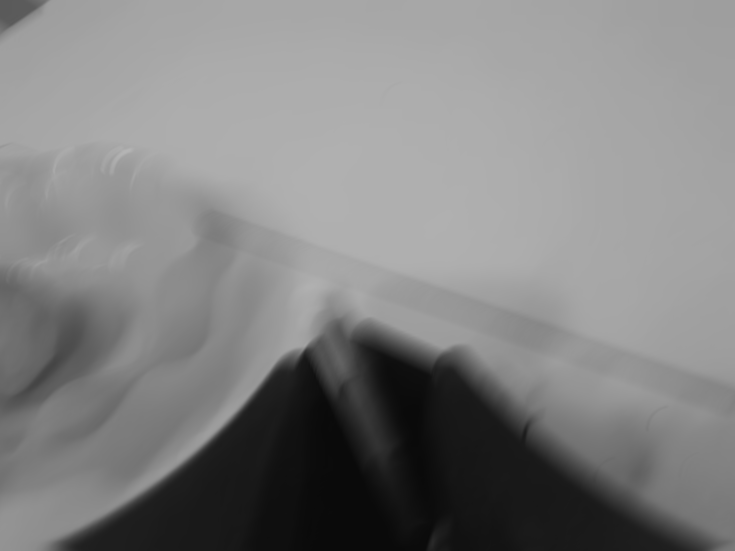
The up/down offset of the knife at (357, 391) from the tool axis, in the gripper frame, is 4.9 cm down.
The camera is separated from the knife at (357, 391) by 19.2 cm.
